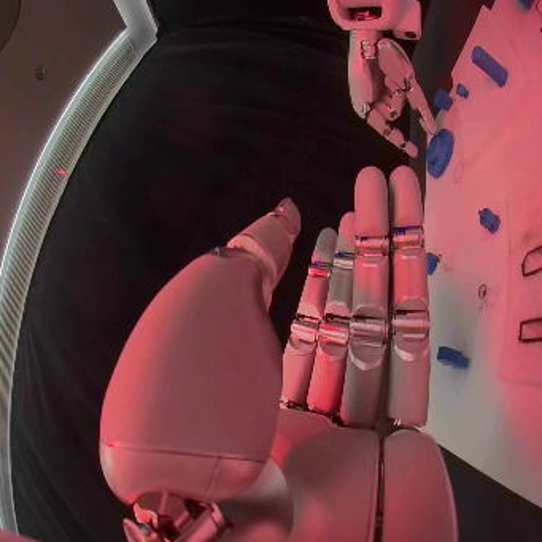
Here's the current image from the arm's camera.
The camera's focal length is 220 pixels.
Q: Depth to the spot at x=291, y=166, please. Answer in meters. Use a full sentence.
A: The estimated depth of the spot at x=291, y=166 from the camera is 0.693 m.
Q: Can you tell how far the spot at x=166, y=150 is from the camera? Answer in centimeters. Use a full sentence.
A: In this image, the depth of the spot at x=166, y=150 is roughly 72.8 cm.
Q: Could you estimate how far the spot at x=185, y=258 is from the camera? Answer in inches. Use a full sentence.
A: The range from the camera to the spot at x=185, y=258 is 25.5 in.
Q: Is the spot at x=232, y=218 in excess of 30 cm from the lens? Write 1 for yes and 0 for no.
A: 1
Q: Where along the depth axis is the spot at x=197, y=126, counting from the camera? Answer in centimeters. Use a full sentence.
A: The range from the camera to the spot at x=197, y=126 is 74.2 cm.
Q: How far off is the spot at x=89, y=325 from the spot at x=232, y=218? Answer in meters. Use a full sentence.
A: As the crow flies, the spot at x=232, y=218 to the spot at x=89, y=325 is 0.609 m.
